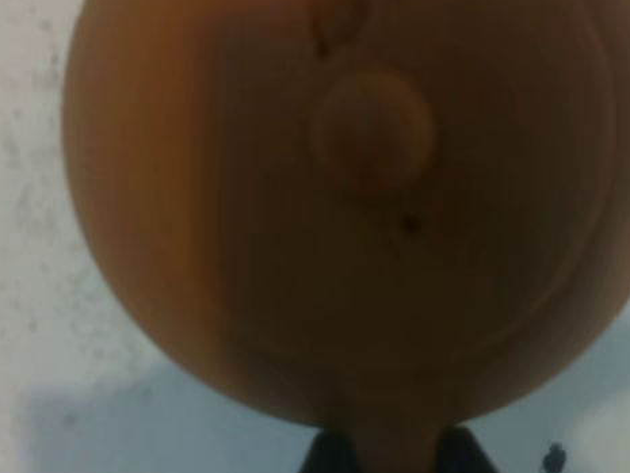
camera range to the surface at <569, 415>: 10.0 inches
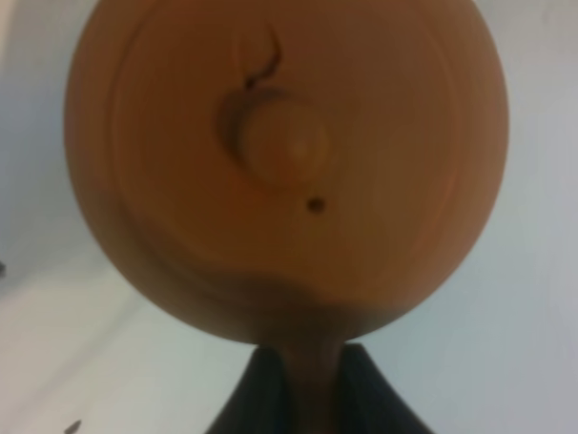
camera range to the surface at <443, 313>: 15.4 inches
